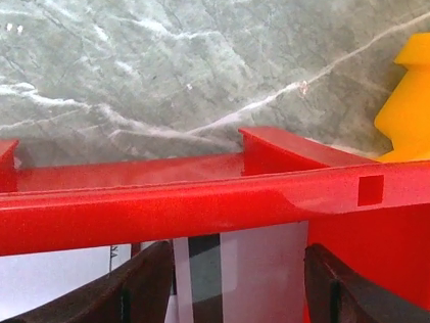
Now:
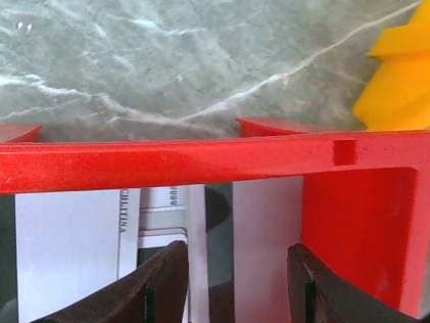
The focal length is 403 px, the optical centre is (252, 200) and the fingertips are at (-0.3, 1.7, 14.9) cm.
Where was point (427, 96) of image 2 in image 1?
out of view
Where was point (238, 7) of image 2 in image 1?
[255, 8]
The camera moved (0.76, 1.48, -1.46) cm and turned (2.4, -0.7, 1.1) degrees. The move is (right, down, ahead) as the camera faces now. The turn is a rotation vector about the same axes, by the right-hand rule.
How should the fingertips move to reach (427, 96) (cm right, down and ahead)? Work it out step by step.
In image 1: out of view, so can't triangulate
Depth ≈ 14.1 cm
Right of the camera = (x - centre x) · depth / focal length = (427 - 252) · 14.1 / 403 = 6.1 cm
Down from the camera = (y - centre y) · depth / focal length = (96 - 200) · 14.1 / 403 = -3.6 cm
Offset = (right, down, depth) - fingertips = (6.1, -3.6, 14.1) - (-0.3, 1.7, 14.9) = (6.4, -5.3, -0.8) cm
If I closed now, would that point be between the fingertips? no
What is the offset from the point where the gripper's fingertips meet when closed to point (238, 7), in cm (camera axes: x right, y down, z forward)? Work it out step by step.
In image 1: (255, 8)
Lens distortion: small
Without the rotation = (255, 8) rotated by (-2.4, 0.7, -1.1) degrees = (256, 28)
Shift in y = 28 - 7 = 21 px
Pixels from centre = 28 - 200 = -172 px
Depth = (focal length · move down - pixels from centre · move ahead) / shift = (403 · 1.48 - (-172) · (-1.46)) / 21 = (596.44 - 251.12) / 21 = 345.32 / 21 = 16.4 cm
Right of the camera = (x - centre x) · depth / focal length = (238 - 252) · 16.4 / 403 = -0.6 cm
Down from the camera = (y - centre y) · depth / focal length = (7 - 200) · 16.4 / 403 = -7.9 cm
Offset = (right, down, depth) - fingertips = (-0.6, -7.9, 16.4) - (-0.3, 1.7, 14.9) = (-0.3, -9.6, 1.5) cm
If I closed now, would that point be between the fingertips? no
